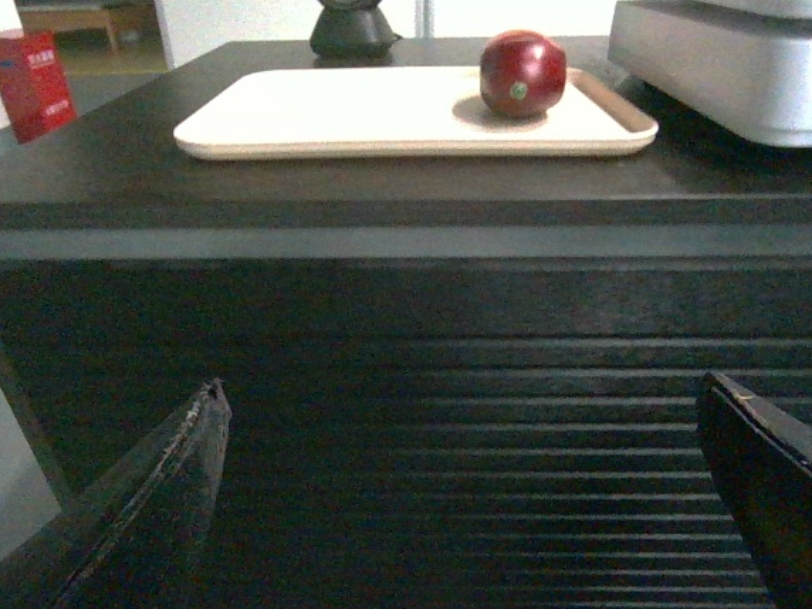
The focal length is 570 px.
**Question:** Where's the dark red mango relative to the claw, left or right?
A. right
B. left
**Answer:** A. right

**Question:** fingertips to the dark red mango, forward component along the gripper's pointing direction only?
A. 0.324 m
B. 0.519 m
C. 0.202 m
**Answer:** A. 0.324 m

